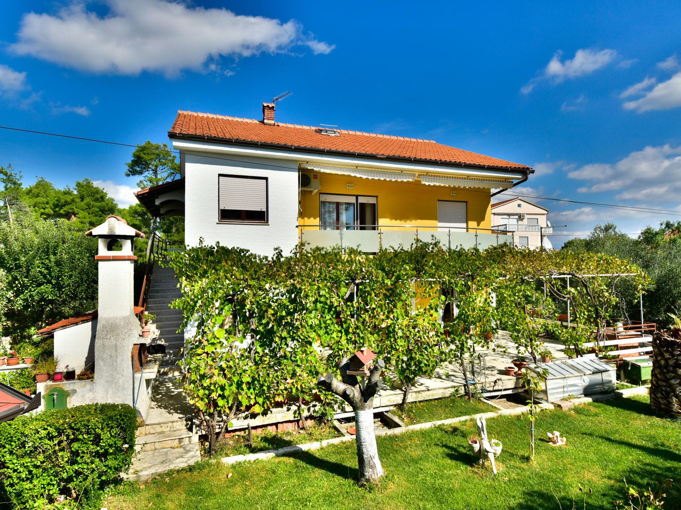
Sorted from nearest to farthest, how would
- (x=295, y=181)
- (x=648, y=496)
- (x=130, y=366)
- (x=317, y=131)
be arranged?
(x=648, y=496) → (x=130, y=366) → (x=295, y=181) → (x=317, y=131)

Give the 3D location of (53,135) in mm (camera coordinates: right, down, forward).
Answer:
(-8944, -3730, 10547)

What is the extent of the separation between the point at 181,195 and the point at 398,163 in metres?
10.1

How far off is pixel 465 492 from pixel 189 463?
544 cm

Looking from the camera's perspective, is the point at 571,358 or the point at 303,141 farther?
the point at 303,141

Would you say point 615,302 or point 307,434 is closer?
point 307,434

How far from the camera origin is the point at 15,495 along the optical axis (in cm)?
518

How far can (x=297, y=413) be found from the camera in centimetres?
894

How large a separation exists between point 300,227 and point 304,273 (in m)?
7.91

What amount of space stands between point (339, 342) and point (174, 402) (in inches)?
206

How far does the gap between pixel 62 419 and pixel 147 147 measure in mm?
34123

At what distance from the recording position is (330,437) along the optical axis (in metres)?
8.49

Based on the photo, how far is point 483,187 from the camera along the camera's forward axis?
61.2 ft

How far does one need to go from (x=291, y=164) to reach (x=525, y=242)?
57739 millimetres

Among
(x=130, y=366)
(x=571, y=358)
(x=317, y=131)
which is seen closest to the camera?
(x=130, y=366)

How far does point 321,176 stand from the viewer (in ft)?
55.3

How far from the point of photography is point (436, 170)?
1716cm

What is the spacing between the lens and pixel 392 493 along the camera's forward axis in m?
6.23

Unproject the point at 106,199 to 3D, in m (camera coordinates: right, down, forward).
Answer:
(-31.21, -7.43, 45.22)

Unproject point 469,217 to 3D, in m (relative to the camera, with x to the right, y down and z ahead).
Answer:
(7.69, -2.25, 20.22)

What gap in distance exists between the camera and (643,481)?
6.54 metres

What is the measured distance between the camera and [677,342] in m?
9.62

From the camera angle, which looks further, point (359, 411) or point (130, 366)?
point (130, 366)
